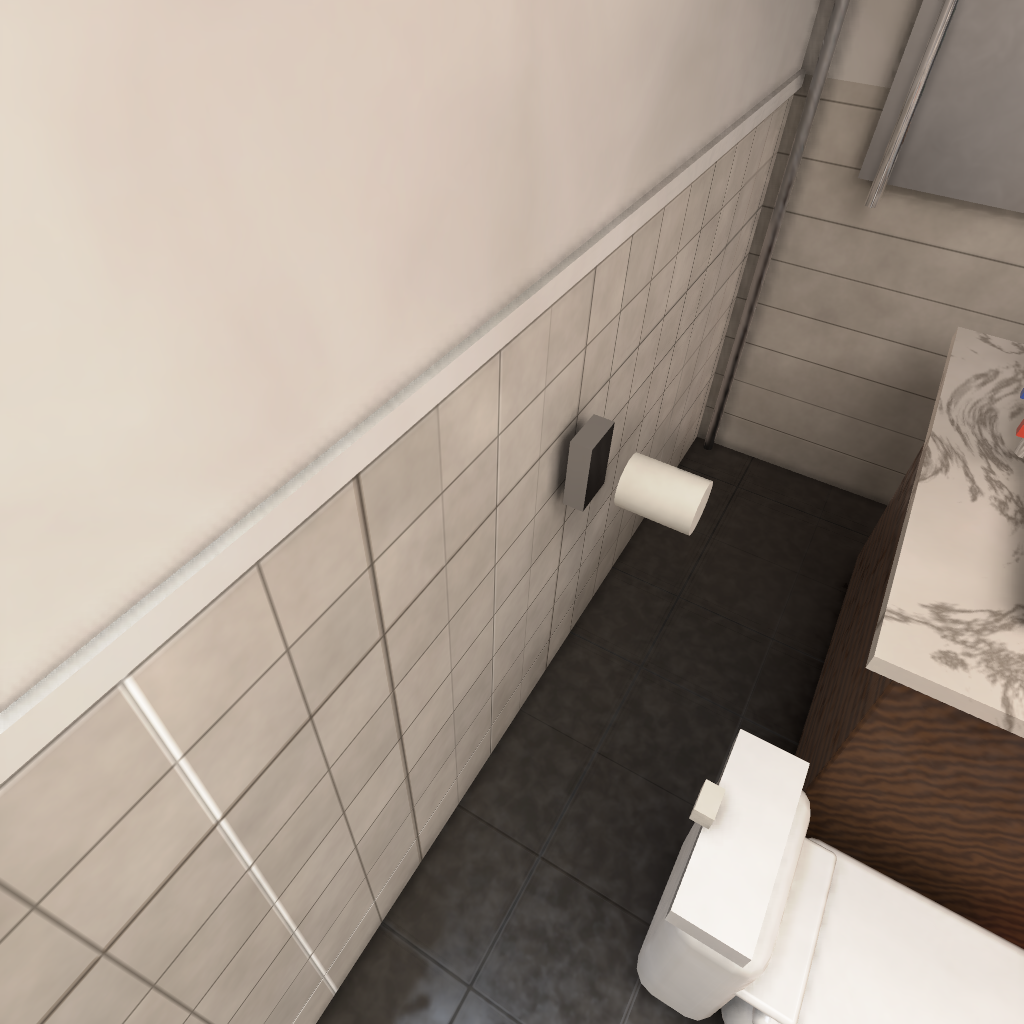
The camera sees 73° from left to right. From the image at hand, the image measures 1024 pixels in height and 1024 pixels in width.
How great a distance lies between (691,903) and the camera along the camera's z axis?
109.6cm

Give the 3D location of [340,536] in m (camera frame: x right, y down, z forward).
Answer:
(-0.192, 0.027, 0.775)

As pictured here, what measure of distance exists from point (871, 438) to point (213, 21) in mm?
2419

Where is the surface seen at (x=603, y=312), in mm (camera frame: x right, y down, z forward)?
(164, -358, 1244)

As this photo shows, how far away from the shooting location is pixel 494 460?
1072 mm

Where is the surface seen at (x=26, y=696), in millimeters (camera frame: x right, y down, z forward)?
(-345, 131, 493)

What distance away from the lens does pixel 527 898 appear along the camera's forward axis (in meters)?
1.56

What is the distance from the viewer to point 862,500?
252.1 cm

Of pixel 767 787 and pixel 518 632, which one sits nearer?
pixel 767 787

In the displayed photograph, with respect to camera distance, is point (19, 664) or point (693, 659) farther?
point (693, 659)

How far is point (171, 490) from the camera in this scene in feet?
1.77

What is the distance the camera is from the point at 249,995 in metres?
1.04

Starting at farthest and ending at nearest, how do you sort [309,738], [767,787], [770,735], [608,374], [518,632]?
[770,735] > [518,632] > [608,374] > [767,787] > [309,738]

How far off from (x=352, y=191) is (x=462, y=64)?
181 mm

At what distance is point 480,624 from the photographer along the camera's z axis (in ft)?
4.33

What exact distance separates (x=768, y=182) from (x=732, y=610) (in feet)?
4.23

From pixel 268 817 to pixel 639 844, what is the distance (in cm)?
105.9

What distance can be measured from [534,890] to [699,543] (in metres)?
1.23

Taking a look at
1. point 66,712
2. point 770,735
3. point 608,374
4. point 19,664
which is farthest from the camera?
point 770,735

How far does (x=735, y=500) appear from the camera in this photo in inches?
98.38

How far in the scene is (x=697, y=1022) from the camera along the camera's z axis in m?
1.41

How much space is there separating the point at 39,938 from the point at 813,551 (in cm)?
225.5

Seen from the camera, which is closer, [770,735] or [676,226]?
[676,226]
